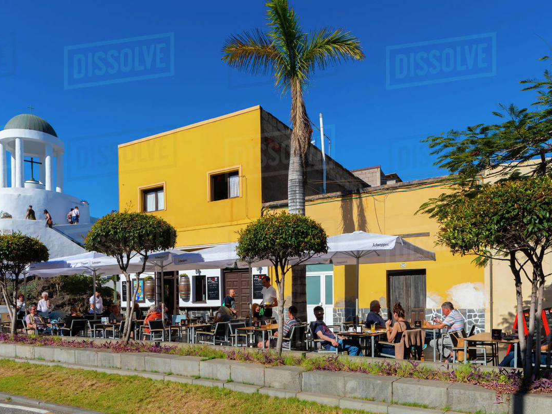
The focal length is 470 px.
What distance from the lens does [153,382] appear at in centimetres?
802

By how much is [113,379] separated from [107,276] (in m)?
23.1

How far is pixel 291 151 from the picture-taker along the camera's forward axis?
1372 centimetres

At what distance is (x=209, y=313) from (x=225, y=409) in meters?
10.7

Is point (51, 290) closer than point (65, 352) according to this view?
No

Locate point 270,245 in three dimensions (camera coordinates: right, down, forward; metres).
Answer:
(-0.10, 0.66, 8.09)

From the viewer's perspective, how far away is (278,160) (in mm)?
18641

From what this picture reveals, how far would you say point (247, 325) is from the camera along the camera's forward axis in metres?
11.9

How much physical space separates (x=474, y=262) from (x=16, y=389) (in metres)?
10.6

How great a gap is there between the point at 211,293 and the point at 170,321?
4.98 meters

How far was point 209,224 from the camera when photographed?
18.9 metres

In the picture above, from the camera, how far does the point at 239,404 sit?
6772mm

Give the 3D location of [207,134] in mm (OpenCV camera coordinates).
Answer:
(-2809, -2989, 19289)

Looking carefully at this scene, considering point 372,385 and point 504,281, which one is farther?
point 504,281

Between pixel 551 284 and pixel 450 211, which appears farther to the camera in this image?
pixel 551 284

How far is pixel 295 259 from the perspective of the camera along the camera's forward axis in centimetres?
1123

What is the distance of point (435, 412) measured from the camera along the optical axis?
5701mm

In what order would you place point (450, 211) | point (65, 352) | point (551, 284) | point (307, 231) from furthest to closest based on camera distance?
point (551, 284) → point (65, 352) → point (307, 231) → point (450, 211)

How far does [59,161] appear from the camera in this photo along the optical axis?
121 feet

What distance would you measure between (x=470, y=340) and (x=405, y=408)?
2557 millimetres

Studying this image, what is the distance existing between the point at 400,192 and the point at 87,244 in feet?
30.5

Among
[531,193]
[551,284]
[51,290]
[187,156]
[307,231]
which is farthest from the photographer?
[51,290]

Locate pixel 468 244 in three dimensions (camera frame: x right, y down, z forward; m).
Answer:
(2.43, 0.47, 5.94)
